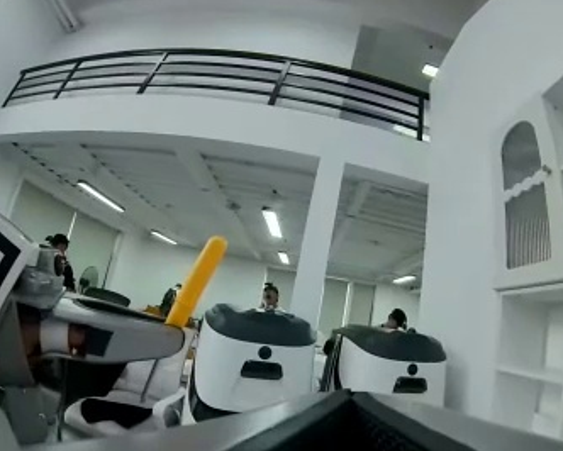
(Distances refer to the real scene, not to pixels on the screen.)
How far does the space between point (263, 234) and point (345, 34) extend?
11.587 ft

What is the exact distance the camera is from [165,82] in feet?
8.73

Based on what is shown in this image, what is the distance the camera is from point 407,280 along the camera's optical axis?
498.6cm

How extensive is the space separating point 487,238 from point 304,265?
47.17 inches

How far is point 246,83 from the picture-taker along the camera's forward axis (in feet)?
8.45

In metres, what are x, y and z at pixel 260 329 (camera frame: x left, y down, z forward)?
(0.096, 0.405, 0.976)

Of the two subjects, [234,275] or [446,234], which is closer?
[446,234]

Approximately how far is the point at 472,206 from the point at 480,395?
1.02 metres

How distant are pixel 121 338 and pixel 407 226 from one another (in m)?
3.58

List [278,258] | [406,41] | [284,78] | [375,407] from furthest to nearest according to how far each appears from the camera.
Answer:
[278,258] → [406,41] → [284,78] → [375,407]

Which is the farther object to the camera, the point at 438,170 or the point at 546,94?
the point at 438,170

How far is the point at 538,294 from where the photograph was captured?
0.47 metres

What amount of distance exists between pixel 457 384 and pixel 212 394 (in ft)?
3.85

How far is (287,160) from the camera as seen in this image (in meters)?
2.23

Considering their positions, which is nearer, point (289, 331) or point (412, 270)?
point (289, 331)

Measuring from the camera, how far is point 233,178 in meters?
3.31

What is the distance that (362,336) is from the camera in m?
1.07

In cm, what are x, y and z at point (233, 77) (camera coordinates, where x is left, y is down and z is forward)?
(53.9, -150.5, 258.2)

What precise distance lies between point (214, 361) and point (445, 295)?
1.32 m

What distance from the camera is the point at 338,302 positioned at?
5.17 metres

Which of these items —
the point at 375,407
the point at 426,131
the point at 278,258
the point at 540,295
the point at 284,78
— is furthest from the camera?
the point at 278,258

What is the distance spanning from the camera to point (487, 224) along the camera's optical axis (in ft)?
3.34

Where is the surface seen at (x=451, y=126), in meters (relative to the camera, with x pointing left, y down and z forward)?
(-1.239, -0.816, 1.650)
